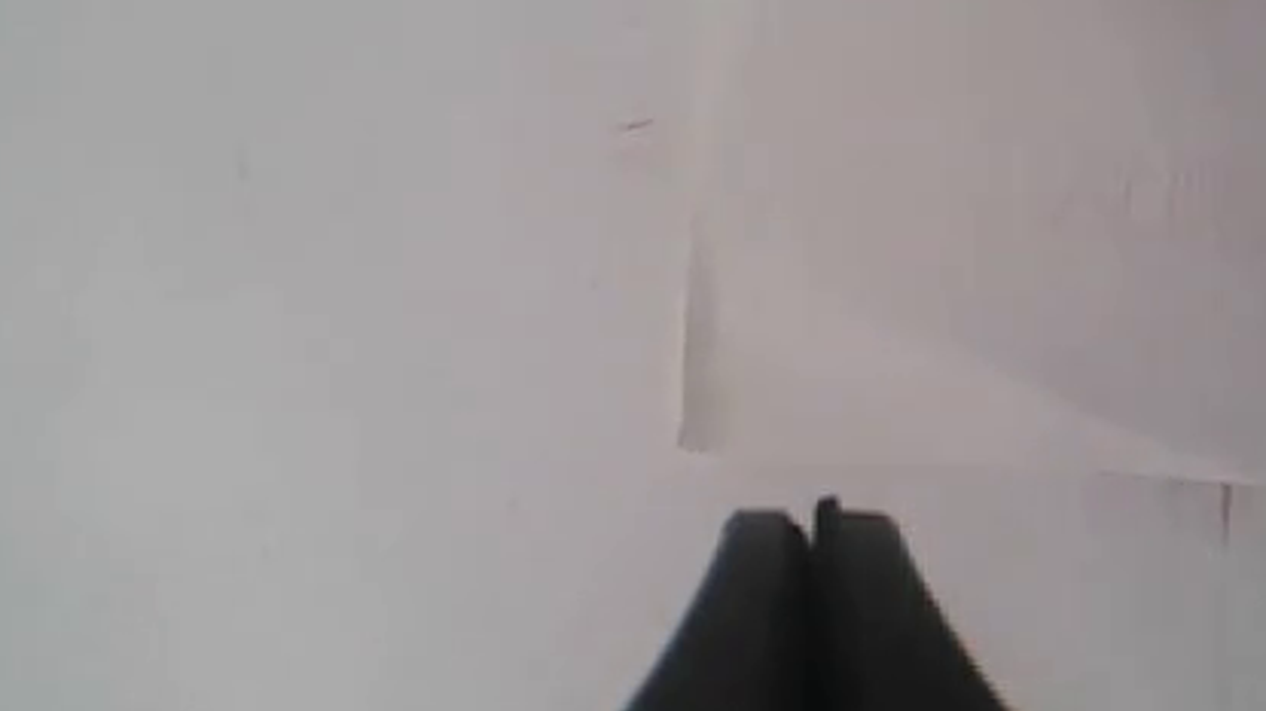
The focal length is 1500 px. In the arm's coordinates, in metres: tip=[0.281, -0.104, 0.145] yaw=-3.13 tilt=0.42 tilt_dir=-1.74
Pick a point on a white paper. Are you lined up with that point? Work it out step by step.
White paper: pixel (1087, 181)
Spot straight below the gripper: (732, 456)
Offset right in the image ≈ 0.060 m
Offset up in the image ≈ 0.046 m
Image right, in the arm's axes = (cos(yaw), sin(yaw)) = (cos(-3.13), sin(-3.13)) = (-1.000, -0.012)
Image up, in the arm's axes = (-sin(yaw), cos(yaw)) = (0.012, -1.000)
Move = offset right × image right + offset up × image up = 0.060 × (-1.000, -0.012) + 0.046 × (0.012, -1.000) = (-0.059, -0.047) m
Goal = tip + move = (0.281, -0.104) + (-0.059, -0.047) = (0.222, -0.151) m
Distance to move = √((-0.059)² + (-0.047)²) = 0.075 m
Lined up (within 0.02 m)? 0.075 ≥ 0.02, so no
